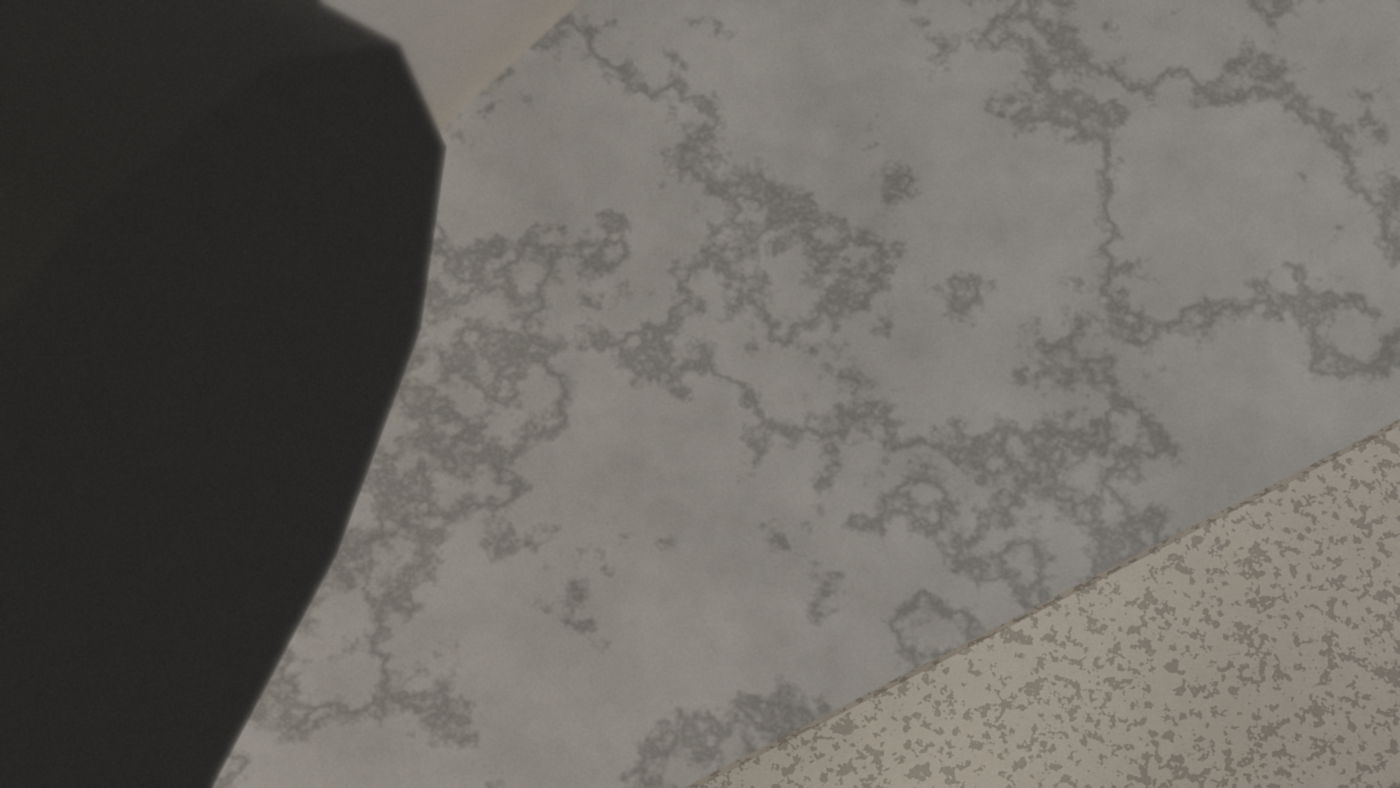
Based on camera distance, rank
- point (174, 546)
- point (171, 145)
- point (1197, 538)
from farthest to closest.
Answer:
point (1197, 538)
point (174, 546)
point (171, 145)

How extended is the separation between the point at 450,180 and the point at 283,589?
1.42m

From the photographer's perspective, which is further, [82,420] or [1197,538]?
[1197,538]

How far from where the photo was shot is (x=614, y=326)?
1662mm

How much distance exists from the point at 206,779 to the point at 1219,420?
4.559 ft

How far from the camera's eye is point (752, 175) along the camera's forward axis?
66.86 inches

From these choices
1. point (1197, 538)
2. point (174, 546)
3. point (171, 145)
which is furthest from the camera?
point (1197, 538)

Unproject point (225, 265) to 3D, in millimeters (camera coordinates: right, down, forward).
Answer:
(-28, -8, 236)

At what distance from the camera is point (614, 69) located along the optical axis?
1720 mm

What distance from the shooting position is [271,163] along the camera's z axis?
0.769 feet

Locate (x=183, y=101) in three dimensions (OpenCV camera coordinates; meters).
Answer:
(-0.029, -0.016, 0.221)

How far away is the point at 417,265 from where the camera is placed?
0.27 metres

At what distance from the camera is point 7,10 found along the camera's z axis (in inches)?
8.78

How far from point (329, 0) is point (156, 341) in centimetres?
5.1

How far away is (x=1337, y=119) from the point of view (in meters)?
1.72

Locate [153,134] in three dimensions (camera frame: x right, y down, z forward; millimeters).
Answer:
(-30, -14, 218)

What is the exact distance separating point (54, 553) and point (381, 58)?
37 mm

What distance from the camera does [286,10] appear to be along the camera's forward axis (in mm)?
239

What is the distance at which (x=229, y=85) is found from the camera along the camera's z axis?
0.22 meters

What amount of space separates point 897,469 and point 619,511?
11.7 cm

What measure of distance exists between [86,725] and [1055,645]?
57.9 centimetres

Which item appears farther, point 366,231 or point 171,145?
point 366,231

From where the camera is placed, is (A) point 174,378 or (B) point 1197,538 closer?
(A) point 174,378
